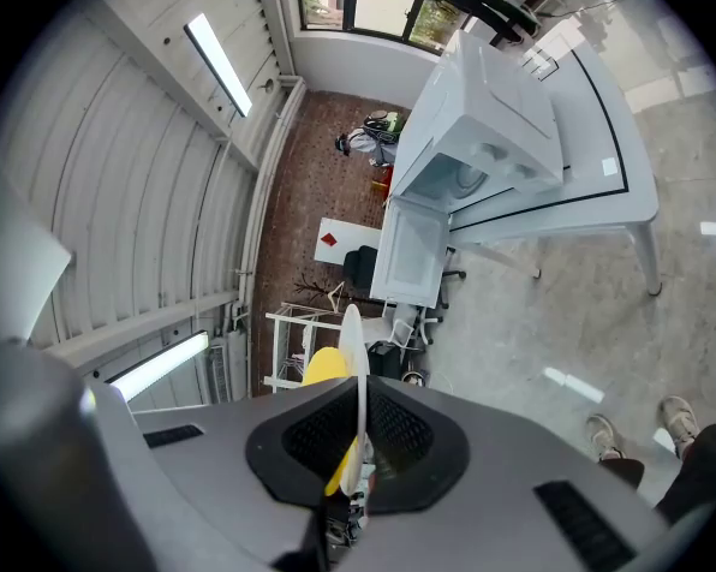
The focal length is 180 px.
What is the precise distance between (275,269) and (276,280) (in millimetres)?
180

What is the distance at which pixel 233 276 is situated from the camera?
9.372 ft

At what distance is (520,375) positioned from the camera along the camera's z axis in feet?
2.815

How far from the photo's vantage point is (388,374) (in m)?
1.959

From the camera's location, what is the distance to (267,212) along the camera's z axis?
2.801 meters

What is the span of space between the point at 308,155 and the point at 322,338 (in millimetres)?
3173

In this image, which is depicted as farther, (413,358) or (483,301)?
(413,358)

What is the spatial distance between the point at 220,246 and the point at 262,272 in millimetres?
778

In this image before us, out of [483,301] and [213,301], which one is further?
[213,301]

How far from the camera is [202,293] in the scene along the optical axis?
2104 mm

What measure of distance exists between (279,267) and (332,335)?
145.4cm

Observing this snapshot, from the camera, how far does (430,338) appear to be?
2.026 metres

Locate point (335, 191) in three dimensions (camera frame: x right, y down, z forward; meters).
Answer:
(-0.374, -1.554, 2.821)

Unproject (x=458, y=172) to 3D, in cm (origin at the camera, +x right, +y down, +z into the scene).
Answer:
(35.7, -41.4, 54.6)

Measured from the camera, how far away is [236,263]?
2838 mm

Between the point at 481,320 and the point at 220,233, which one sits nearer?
the point at 481,320

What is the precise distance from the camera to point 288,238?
2.863m
